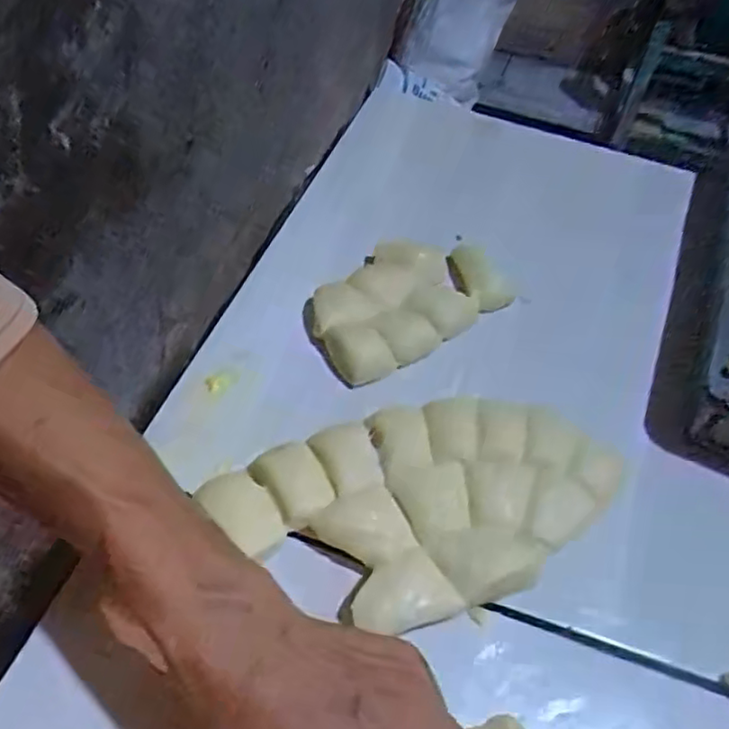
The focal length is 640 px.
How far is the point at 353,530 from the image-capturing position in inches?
13.28

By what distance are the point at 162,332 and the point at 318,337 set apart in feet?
0.33

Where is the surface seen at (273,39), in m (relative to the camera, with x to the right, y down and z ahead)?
(-0.053, -0.188, 0.368)

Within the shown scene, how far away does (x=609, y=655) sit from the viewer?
33.0cm

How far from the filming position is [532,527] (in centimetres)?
35.3

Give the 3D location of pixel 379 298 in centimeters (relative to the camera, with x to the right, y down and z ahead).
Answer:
(1.1, -4.7, 45.5)

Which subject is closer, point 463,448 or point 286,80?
point 463,448

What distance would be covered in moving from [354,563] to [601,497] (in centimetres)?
14.6

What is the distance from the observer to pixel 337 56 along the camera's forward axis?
384 mm

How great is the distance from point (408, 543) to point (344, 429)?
0.269 ft

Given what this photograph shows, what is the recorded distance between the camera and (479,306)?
46.7 centimetres

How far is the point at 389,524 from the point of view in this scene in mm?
341

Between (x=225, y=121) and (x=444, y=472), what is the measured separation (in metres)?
0.32

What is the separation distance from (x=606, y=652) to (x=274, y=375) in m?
0.25

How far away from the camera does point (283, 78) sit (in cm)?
43.5

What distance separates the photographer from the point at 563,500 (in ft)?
1.19

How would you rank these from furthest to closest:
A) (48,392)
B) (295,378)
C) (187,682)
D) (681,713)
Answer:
(295,378), (681,713), (48,392), (187,682)

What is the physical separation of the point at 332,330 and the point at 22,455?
0.21 m

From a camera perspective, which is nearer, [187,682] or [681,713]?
[187,682]

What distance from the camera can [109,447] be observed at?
270mm

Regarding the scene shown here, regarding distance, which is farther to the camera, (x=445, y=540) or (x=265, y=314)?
(x=265, y=314)

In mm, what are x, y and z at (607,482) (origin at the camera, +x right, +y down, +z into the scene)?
(141, 68, 368)

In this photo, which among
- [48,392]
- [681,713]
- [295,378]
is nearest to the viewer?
[48,392]
